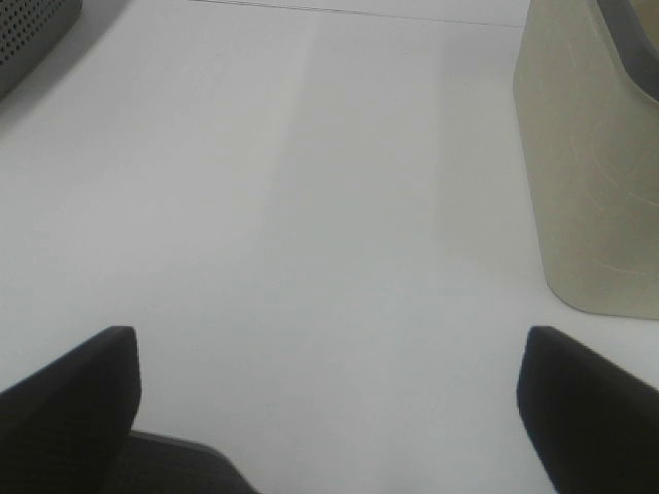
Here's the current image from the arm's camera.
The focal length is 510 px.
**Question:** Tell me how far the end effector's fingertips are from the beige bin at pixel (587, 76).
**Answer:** Close to 30.1 cm.

